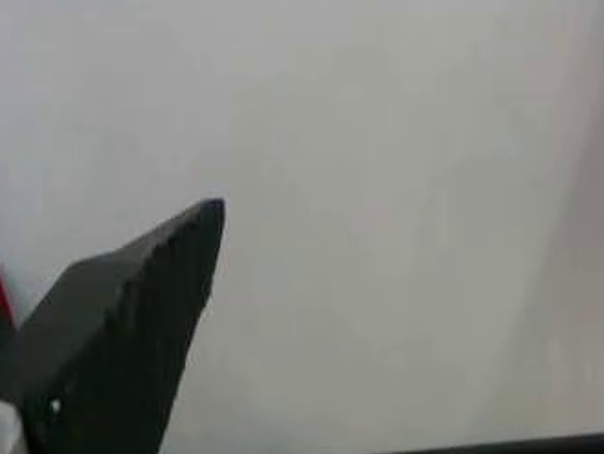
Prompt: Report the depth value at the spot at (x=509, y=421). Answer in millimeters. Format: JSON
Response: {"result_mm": 583}

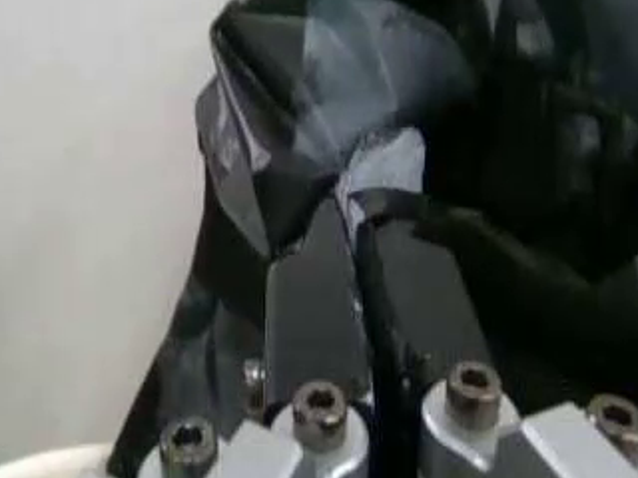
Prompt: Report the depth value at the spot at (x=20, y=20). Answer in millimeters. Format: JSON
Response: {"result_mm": 542}

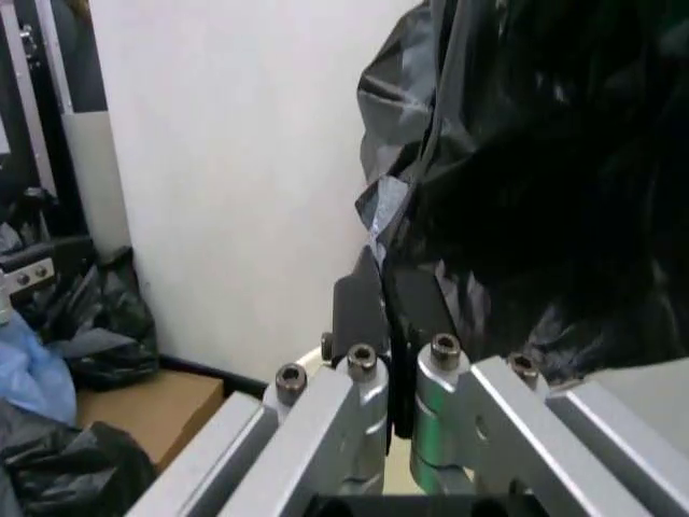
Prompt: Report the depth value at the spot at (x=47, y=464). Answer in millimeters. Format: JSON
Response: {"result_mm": 503}

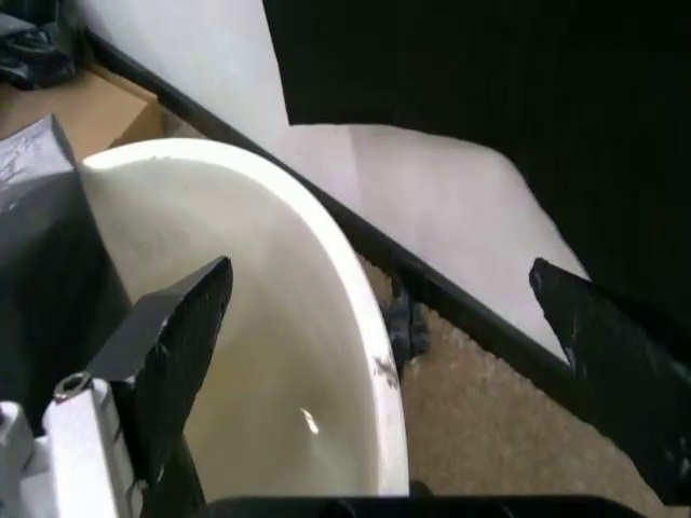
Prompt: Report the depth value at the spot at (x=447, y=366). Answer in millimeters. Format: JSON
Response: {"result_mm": 397}

